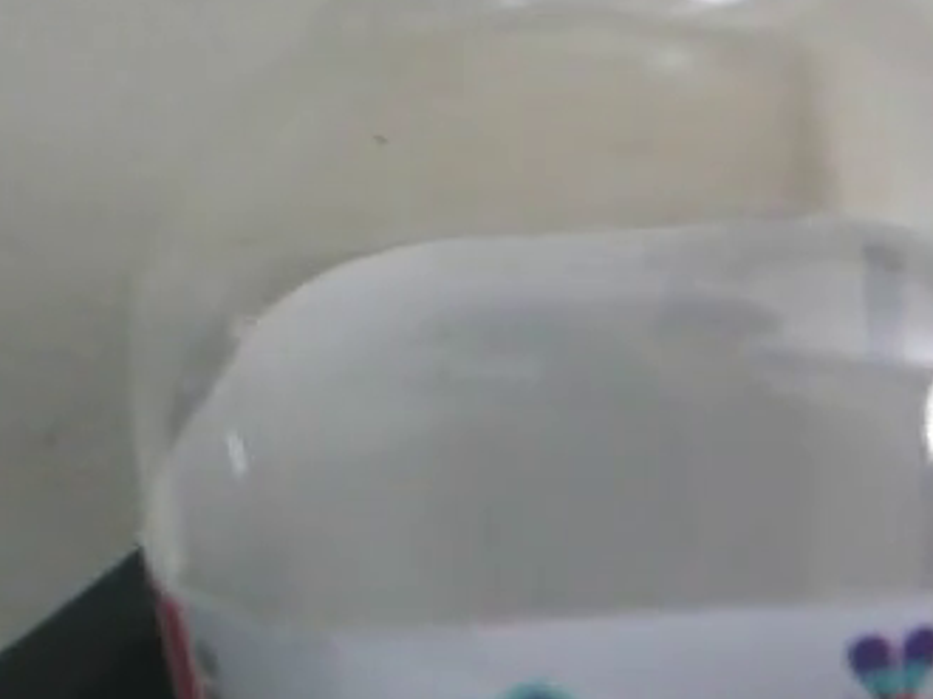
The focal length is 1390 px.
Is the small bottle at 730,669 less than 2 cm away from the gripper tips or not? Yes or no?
no
